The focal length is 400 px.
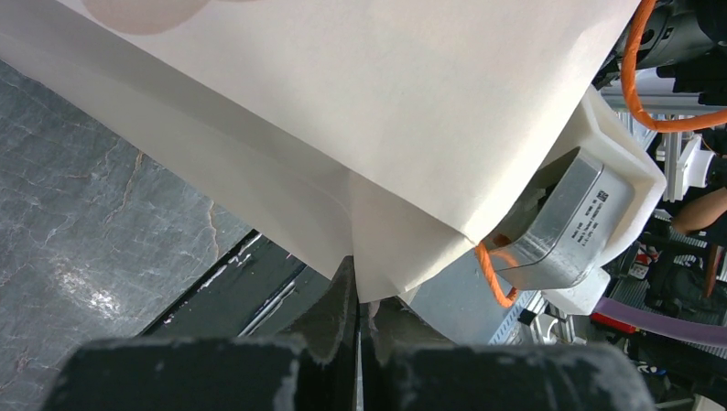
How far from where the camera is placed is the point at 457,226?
0.100 m

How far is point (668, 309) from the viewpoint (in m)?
2.834

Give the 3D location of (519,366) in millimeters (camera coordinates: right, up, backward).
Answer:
(13, -13, -32)

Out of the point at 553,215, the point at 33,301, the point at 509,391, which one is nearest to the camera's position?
the point at 509,391

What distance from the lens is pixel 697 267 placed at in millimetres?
2753

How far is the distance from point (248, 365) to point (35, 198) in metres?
0.285

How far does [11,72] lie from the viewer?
0.224 m

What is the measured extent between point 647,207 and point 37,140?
1.021 ft

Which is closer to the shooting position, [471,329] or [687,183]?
[471,329]

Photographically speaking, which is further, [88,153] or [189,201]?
[189,201]

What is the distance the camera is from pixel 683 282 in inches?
109.59

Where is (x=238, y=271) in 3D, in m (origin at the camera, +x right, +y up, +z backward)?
(-0.108, -0.057, -0.343)

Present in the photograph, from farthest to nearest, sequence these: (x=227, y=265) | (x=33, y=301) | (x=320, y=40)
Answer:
1. (x=227, y=265)
2. (x=33, y=301)
3. (x=320, y=40)

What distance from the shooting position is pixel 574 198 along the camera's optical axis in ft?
0.420

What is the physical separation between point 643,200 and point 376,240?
0.291ft

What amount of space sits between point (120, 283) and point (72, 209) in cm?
6.2

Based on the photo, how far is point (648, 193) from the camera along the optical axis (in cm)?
12.6

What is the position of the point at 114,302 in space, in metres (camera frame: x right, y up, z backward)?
(-0.180, -0.070, -0.284)

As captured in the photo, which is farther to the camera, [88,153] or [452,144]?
[88,153]

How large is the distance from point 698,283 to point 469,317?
3060 mm

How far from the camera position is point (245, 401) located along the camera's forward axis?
1.19 inches

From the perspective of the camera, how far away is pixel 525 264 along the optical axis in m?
0.131

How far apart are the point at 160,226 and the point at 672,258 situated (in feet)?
11.754
